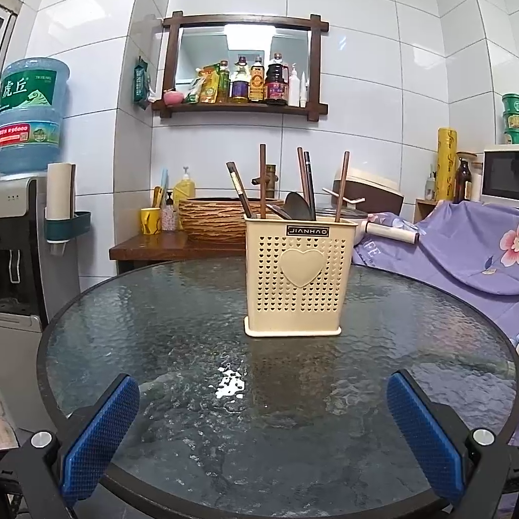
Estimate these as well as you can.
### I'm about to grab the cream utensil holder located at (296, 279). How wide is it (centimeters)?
13.0 cm

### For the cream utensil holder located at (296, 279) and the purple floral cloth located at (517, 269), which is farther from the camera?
the purple floral cloth

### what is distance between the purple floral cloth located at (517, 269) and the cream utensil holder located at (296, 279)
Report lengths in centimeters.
74.9 cm

